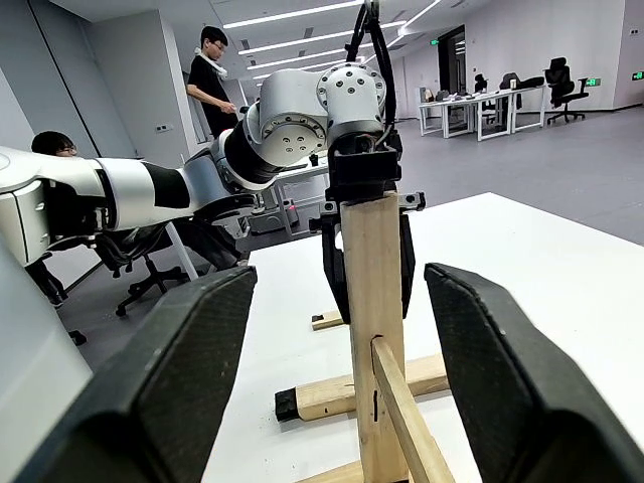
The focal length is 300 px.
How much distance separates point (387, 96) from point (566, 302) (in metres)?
0.349

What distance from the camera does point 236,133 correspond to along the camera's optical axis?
0.974 feet

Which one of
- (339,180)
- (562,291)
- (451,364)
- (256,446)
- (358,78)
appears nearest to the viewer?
(451,364)

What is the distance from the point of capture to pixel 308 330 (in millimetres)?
466

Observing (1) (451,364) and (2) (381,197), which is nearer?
(1) (451,364)

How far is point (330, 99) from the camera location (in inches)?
9.26

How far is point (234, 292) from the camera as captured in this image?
8.5 cm

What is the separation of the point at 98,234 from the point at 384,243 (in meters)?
0.256

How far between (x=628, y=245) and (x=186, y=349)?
2.049 feet

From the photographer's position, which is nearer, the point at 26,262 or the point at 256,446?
the point at 26,262

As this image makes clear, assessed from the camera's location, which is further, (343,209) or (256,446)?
(256,446)

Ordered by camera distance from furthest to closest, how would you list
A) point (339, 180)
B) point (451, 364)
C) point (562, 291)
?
1. point (562, 291)
2. point (339, 180)
3. point (451, 364)

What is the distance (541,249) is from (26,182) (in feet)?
2.093

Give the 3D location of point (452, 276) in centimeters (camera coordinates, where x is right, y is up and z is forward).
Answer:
(3.2, -0.5, 8.2)

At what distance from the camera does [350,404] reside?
0.323 meters

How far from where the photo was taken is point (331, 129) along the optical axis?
0.770 feet

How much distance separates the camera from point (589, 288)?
40.5 cm

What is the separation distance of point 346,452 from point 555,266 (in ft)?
1.322

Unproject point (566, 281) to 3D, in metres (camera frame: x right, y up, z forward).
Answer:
(0.321, -0.035, 0.427)

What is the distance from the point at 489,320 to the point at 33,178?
303 millimetres

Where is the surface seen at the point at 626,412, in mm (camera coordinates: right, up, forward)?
(254, -137, 261)

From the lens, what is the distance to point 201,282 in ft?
0.252

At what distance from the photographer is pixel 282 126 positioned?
0.821 ft
